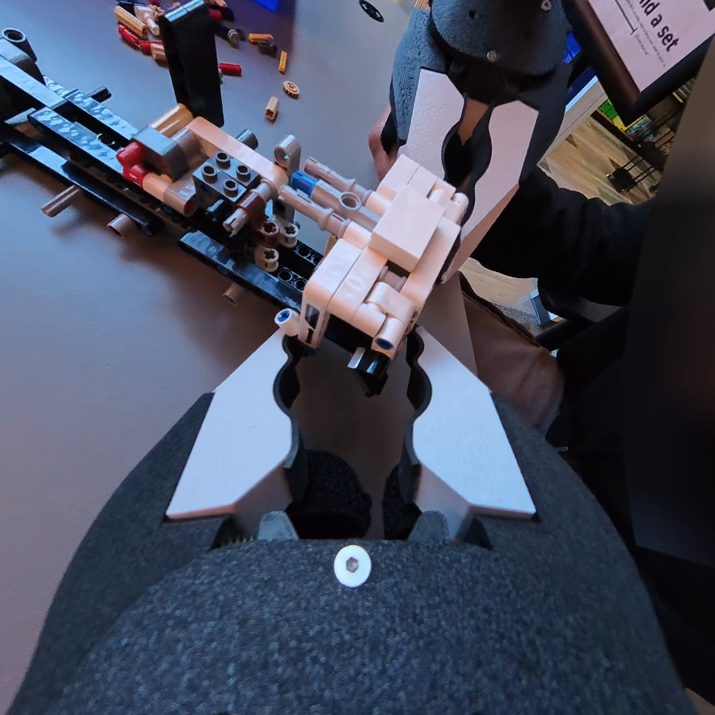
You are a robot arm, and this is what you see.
(1) Estimate the true distance between the long black Technic chassis at (97,127) and the upright black beam at (191,58).
Solution: ~0.063 metres
(2) Compute the depth of the long black Technic chassis at (97,127) in camera coordinates.
Solution: ~0.126 metres
(3) Determine whether the upright black beam at (191,58) is positioned at a distance of less than 0.044 metres from the camera.
Solution: nope
(4) How far does the spot at (138,22) lie from the point of view of this shot?
Solution: ~0.183 metres
(5) In this picture, how far from the camera is the spot at (434,326)?
Solution: ~0.217 metres
(6) please estimate depth for the spot at (307,113)
Solution: ~0.239 metres
(7) More than 0.31 metres between the camera and the spot at (107,326)?
Solution: nope
(8) Depth reading at the spot at (291,312)?
Solution: ~0.106 metres
